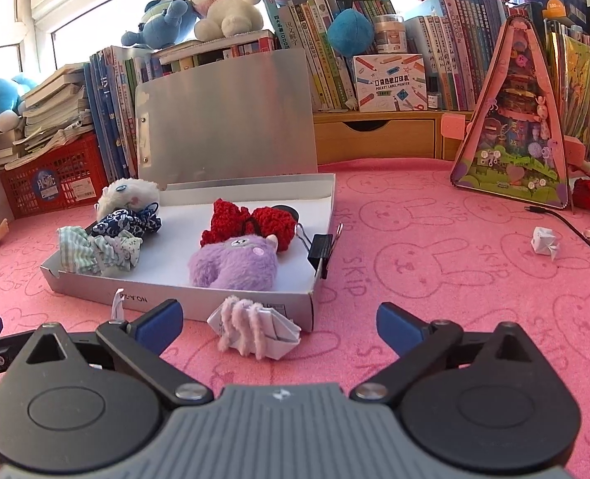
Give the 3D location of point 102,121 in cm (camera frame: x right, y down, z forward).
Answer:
(-36.3, -22.1, 46.8)

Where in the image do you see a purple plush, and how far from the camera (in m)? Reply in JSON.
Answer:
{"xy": [232, 264], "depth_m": 0.227}

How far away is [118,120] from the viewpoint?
1.554ft

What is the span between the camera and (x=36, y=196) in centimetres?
53.6

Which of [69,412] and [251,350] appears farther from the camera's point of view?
[251,350]

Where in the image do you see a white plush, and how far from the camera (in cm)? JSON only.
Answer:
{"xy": [127, 193], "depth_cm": 32.6}

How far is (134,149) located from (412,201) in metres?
0.491

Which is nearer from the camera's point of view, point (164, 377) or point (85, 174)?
point (164, 377)

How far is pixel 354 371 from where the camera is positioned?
17.5cm

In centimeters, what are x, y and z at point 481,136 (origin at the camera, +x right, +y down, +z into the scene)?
(24.9, -13.4, 33.7)

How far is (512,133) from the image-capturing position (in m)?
0.313

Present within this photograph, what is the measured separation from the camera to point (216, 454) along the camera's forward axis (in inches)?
1.58

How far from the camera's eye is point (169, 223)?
385 millimetres

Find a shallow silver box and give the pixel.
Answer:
(162, 292)

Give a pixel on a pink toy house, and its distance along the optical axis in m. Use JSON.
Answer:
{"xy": [522, 131], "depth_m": 0.303}

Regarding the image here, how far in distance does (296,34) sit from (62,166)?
0.538 metres

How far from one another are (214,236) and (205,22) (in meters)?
0.445

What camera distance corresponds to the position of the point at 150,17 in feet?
1.435

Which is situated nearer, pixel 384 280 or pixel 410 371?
pixel 410 371

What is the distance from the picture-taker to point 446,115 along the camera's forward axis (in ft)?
1.273

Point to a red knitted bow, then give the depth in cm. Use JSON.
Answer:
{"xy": [245, 220], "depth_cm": 27.9}

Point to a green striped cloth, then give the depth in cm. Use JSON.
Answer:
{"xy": [96, 251], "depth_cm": 25.8}

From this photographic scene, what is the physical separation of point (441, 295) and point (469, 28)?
487mm
